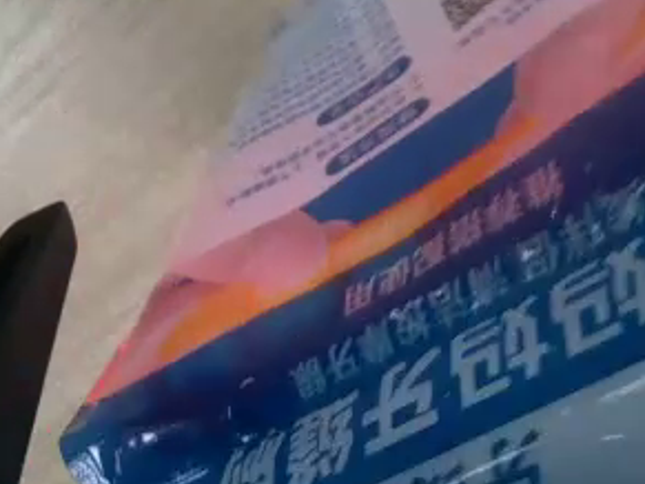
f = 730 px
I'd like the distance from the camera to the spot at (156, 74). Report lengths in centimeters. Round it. 23 cm.
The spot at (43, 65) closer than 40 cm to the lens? Yep.
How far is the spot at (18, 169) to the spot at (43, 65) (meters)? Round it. 0.04 m.
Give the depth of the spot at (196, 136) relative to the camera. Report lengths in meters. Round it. 0.24 m.
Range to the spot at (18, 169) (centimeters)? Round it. 24 cm.
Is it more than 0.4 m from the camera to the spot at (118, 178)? Nope.
